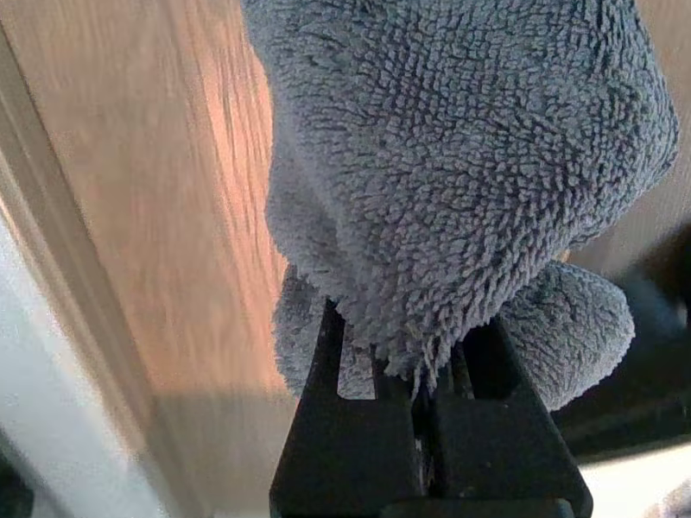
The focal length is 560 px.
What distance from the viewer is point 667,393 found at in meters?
0.353

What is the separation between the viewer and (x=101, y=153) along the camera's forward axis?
49.8 centimetres

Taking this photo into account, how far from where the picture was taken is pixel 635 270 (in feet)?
1.815

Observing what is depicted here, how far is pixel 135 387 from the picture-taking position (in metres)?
0.664

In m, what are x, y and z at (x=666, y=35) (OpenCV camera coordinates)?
(0.241, -0.167, 0.414)

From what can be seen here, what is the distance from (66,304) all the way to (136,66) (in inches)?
9.19

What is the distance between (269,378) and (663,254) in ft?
1.482

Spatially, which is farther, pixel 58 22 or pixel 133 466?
pixel 133 466

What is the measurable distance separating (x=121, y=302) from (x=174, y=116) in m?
0.245

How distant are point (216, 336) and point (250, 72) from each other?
1.049 feet

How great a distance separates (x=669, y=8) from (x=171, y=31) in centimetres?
36.9

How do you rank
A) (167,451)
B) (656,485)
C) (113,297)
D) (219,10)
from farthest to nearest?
1. (167,451)
2. (113,297)
3. (219,10)
4. (656,485)

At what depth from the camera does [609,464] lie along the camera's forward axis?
1.142 ft

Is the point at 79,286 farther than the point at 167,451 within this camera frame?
No

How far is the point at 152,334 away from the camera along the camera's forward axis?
651mm

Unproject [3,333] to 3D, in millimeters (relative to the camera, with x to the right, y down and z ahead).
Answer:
(-276, 60, 455)

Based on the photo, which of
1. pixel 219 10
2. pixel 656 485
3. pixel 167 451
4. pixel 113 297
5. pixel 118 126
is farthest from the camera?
pixel 167 451

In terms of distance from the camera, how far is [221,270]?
58.6 centimetres

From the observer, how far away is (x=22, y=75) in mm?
450

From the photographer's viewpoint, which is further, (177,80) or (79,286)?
(79,286)

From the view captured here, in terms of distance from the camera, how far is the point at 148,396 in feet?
2.288

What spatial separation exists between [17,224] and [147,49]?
180mm

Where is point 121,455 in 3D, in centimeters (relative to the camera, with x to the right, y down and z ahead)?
(-25.5, 22.4, 64.2)
